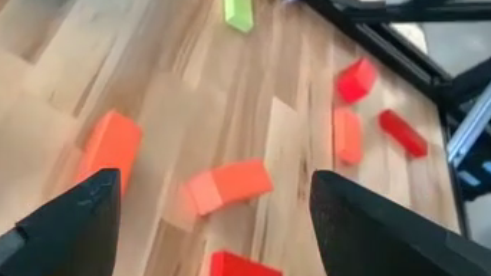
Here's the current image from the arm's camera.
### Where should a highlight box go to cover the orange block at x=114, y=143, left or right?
Left

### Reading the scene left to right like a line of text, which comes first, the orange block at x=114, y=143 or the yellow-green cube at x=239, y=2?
The orange block

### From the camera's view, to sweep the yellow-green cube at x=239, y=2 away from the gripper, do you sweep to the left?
No

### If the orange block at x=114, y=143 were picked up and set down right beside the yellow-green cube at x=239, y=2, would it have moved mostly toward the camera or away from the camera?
Away from the camera

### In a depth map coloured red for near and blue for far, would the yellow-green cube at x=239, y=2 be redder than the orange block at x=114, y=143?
No

